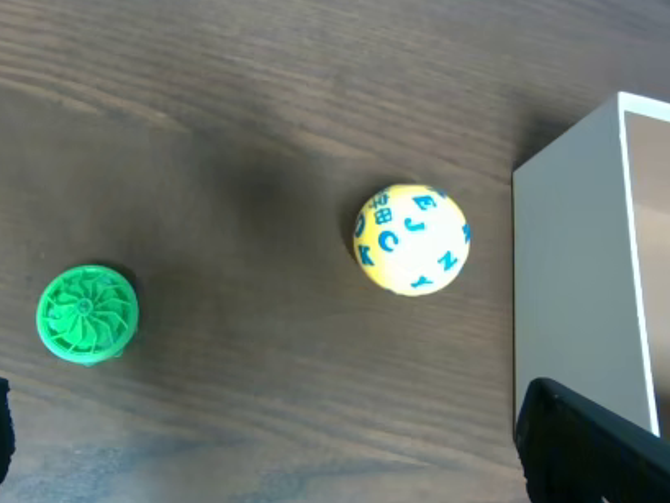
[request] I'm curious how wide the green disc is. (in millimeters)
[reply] 52 millimetres.
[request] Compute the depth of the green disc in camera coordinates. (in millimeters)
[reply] 278 millimetres.
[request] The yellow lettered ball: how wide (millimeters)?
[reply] 62 millimetres.
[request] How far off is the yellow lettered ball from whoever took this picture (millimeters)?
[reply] 284 millimetres.
